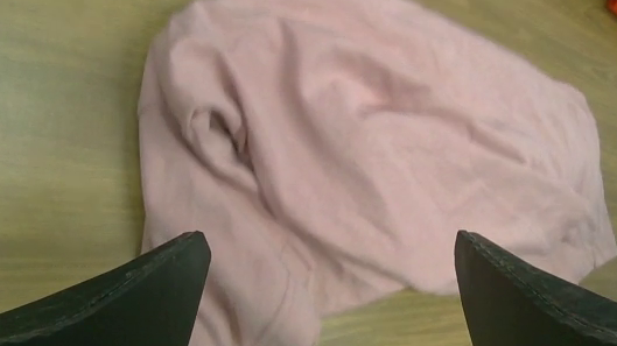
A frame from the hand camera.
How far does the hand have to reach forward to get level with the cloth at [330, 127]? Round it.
0.12 meters
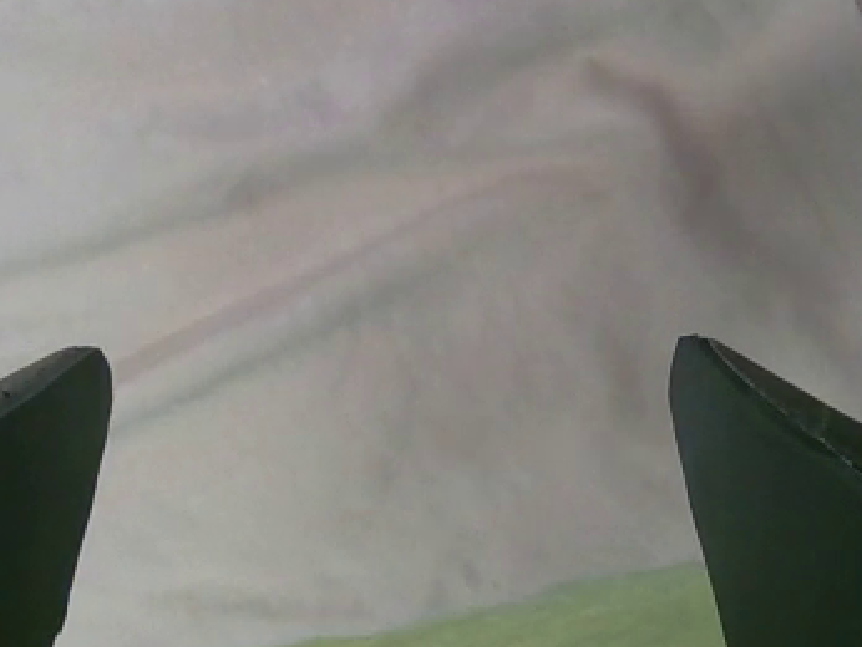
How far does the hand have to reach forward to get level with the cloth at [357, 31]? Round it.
0.11 meters
